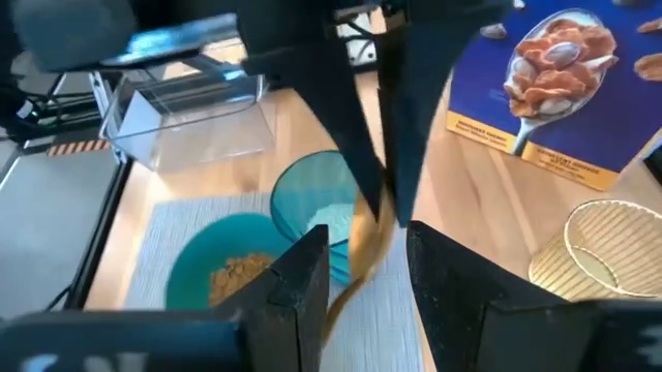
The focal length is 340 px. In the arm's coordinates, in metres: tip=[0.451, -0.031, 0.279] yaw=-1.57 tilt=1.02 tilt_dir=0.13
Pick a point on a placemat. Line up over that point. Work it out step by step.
Placemat: pixel (375, 339)
Going straight down, the gripper lands at: (367, 261)
Error right in the picture ≈ -0.020 m (measured parallel to the ground, though from here the point appears right of the landing spot)
Error up in the picture ≈ 0.031 m (measured parallel to the ground, though from here the point appears below the landing spot)
Picture right, in the arm's axes = (cos(yaw), sin(yaw)) = (cos(-1.57), sin(-1.57)) = (0.001, -1.000)
Picture up, in the arm's axes = (-sin(yaw), cos(yaw)) = (1.000, 0.001)
Move = error right · picture right + error up · picture up = -0.020 · (0.001, -1.000) + 0.031 · (1.000, 0.001) = (0.031, 0.020) m
New position = tip + move = (0.451, -0.031) + (0.031, 0.020) = (0.482, -0.011) m
Distance to move = √(0.031² + 0.020²) = 0.037 m
Lined up before the move (within 0.02 m)? 0.037 ≥ 0.02, so no
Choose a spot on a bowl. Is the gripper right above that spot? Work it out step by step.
Bowl: pixel (244, 234)
Going straight down, the gripper lands at: (367, 261)
Error right in the picture ≈ -0.164 m
Error up in the picture ≈ 0.144 m
Picture right, in the arm's axes = (cos(yaw), sin(yaw)) = (cos(-1.57), sin(-1.57)) = (0.001, -1.000)
Picture up, in the arm's axes = (-sin(yaw), cos(yaw)) = (1.000, 0.001)
Move = error right · picture right + error up · picture up = -0.164 · (0.001, -1.000) + 0.144 · (1.000, 0.001) = (0.144, 0.164) m
New position = tip + move = (0.451, -0.031) + (0.144, 0.164) = (0.595, 0.133) m
Distance to move = √(0.144² + 0.164²) = 0.218 m
Lined up (within 0.02 m)? 0.218 ≥ 0.02, so no
